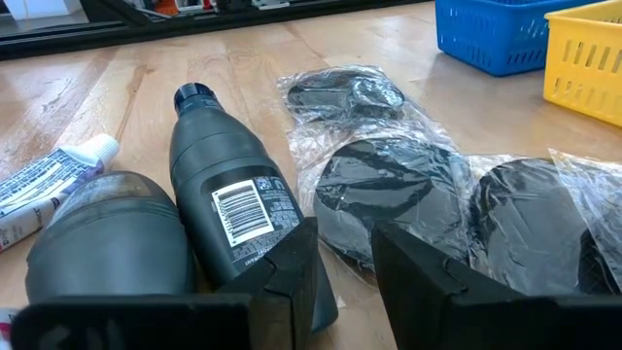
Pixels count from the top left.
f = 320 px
1. Suppose the robot is aiming for the white tube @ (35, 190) but is positioned above the dark bottle @ (240, 213) by mistake. To fix this, should it move left or right?
[A] left
[B] right
[A] left
2. If a robot correctly reported which side of the white tube the dark bottle @ (240, 213) is on, what did it report, right or left?
[A] right
[B] left
[A] right
3. To centre the blue bin @ (491, 30) in view, should the wrist camera pan right or left?
[A] right
[B] left
[A] right
4. Assuming the dark bottle @ (240, 213) and the white tube were identical in real size, which would cover more pixels, the dark bottle @ (240, 213) or the white tube?
[A] the white tube
[B] the dark bottle
[B] the dark bottle
